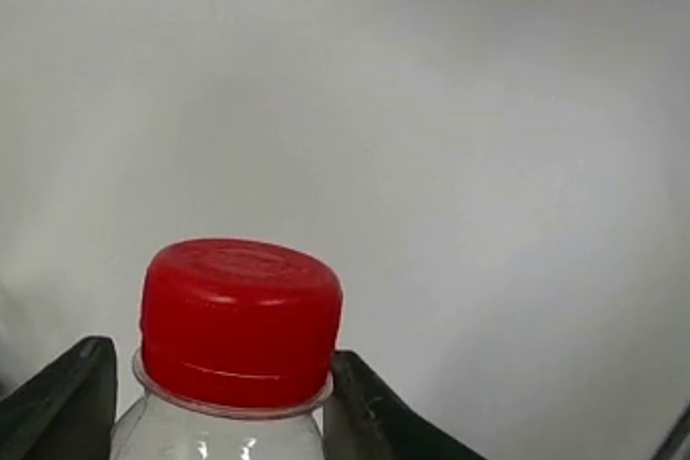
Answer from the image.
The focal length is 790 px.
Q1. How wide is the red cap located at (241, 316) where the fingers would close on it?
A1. 0.034 meters

